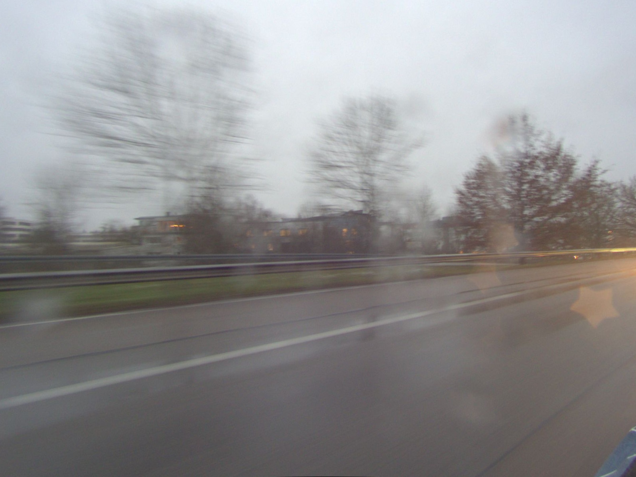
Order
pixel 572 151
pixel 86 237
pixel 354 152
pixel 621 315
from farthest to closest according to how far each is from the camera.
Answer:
1. pixel 572 151
2. pixel 86 237
3. pixel 354 152
4. pixel 621 315

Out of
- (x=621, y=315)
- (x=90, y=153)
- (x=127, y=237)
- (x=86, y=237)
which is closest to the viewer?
(x=621, y=315)

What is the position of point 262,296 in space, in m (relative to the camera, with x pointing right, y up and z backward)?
(-1.34, -1.36, -9.69)

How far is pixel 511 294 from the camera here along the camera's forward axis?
33.0 feet

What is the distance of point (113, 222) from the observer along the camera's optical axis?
89.9ft

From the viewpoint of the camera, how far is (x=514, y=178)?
3102cm

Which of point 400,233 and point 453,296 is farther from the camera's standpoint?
point 400,233

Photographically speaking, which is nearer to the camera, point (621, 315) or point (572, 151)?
point (621, 315)

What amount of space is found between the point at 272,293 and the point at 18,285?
16.9 ft

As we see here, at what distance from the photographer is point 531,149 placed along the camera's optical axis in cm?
3500

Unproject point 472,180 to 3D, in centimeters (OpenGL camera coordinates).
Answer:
(1359, 491, -3425)

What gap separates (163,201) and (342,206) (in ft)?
26.7

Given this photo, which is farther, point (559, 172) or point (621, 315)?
point (559, 172)

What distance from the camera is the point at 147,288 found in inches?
544

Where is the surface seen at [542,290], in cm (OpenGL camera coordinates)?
(620, -137, -1074)

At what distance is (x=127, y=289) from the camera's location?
43.7 ft

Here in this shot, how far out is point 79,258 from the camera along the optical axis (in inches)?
770

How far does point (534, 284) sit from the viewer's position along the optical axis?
12.0m

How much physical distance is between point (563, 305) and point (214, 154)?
998cm

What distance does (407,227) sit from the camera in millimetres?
53242

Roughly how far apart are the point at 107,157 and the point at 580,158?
32076 mm

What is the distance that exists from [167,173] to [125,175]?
185cm

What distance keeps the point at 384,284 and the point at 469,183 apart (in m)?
29.1
